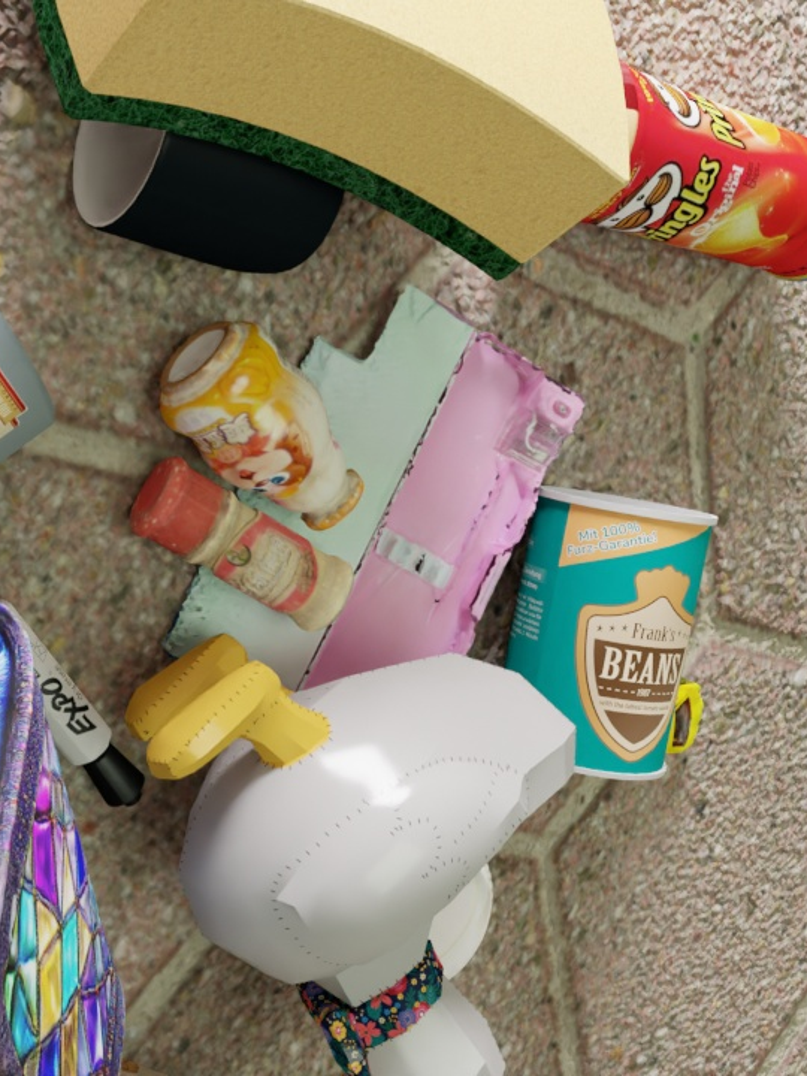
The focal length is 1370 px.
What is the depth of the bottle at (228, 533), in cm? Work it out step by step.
Endpoints: (140, 488), (345, 603)
True size ≈ 11.2 cm
Size in pixels = √((345 − 140)² + (603 − 488)²) = 235 px
Depth = focal length × true size / size in pixels = 1370 × 11.2 / 235 = 65.3 cm
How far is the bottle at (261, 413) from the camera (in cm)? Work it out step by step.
Endpoints: (182, 342), (345, 518)
True size ≈ 11.3 cm
Size in pixels = √((345 − 182)² + (518 − 342)²) = 240 px
Depth = focal length × true size / size in pixels = 1370 × 11.3 / 240 = 64.5 cm
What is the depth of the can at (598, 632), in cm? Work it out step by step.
Endpoints: (611, 494), (611, 777)
True size ≈ 15.8 cm
Size in pixels = 777 − 494 = 283 px
Depth = focal length × true size / size in pixels = 1370 × 15.8 / 283 = 76.5 cm
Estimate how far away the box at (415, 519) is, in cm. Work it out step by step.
Endpoints: (469, 325), (288, 687)
True size ≈ 21.0 cm
Size in pixels = √((469 − 288)² + (687 − 325)²) = 405 px
Depth = focal length × true size / size in pixels = 1370 × 21.0 / 405 = 71.0 cm
